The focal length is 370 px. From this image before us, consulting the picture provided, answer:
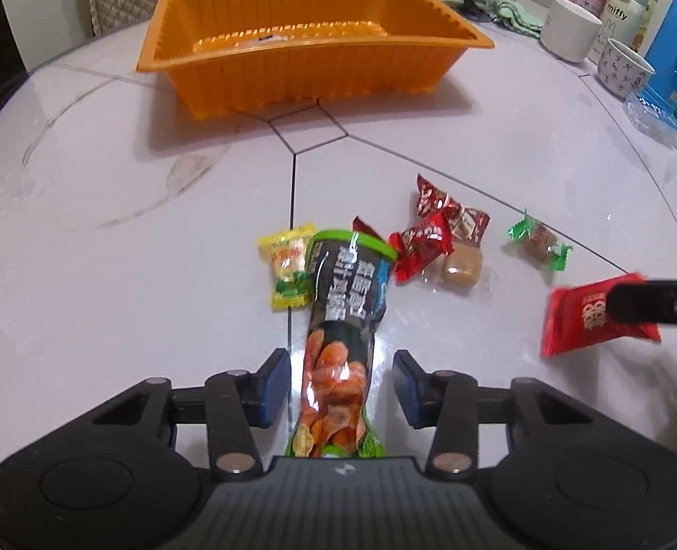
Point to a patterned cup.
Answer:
(624, 68)

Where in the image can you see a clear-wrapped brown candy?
(461,268)

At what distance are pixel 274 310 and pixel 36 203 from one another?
0.216 m

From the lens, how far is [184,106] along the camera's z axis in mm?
269

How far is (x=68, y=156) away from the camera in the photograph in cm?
23.6

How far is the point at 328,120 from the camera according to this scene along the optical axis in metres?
0.268

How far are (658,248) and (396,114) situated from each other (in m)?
0.267

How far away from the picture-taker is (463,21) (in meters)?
0.263

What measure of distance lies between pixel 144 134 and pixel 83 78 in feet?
0.602

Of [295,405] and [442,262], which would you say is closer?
[295,405]

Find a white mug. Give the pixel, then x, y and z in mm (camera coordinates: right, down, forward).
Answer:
(570,28), at (327, -348, 356)

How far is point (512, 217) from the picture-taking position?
0.770ft

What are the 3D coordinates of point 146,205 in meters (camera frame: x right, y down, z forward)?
(-0.126, -0.045, 0.216)

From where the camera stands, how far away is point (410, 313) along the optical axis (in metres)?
0.194

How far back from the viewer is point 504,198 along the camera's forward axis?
243mm

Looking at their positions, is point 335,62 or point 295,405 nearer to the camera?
point 295,405

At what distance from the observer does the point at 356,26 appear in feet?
1.189

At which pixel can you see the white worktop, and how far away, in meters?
(106, 261), 0.194 meters

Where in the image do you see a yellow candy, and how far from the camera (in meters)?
[287, 263], 0.188 meters

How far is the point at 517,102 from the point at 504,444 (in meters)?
0.320

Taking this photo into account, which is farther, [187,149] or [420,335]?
[187,149]

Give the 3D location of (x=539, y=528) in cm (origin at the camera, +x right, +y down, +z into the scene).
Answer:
(3.0, 3.9, 4.0)

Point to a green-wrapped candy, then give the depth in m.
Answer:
(540, 241), 0.206 m
